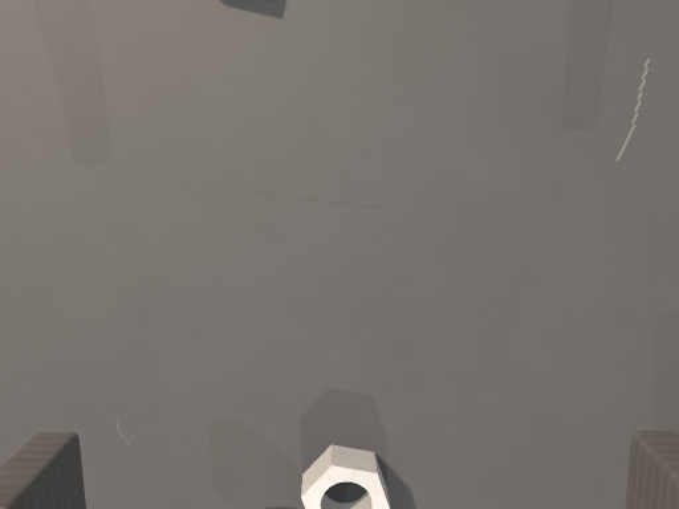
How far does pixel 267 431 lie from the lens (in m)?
0.154

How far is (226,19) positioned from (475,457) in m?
0.122

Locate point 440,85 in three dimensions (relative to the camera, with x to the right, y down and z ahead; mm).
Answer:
(23, -38, 138)

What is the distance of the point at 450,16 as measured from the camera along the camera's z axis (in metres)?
0.135

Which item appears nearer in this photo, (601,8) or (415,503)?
(601,8)

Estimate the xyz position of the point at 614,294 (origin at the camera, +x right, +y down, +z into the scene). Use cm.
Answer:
(6.7, 1.0, 14.9)

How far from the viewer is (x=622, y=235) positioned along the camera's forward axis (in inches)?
5.74

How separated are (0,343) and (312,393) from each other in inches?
3.01

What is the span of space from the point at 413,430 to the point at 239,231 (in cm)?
6.6

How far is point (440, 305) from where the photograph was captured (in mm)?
148

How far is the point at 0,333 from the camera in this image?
147 millimetres

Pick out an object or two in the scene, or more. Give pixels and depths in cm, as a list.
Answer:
- nut (342, 469): 14.5 cm

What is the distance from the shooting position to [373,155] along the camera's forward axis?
0.463ft

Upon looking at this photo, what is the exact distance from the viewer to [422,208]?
0.471 ft

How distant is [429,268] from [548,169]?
0.118ft

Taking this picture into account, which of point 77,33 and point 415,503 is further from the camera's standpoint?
point 415,503

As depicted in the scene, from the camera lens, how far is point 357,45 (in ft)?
0.447
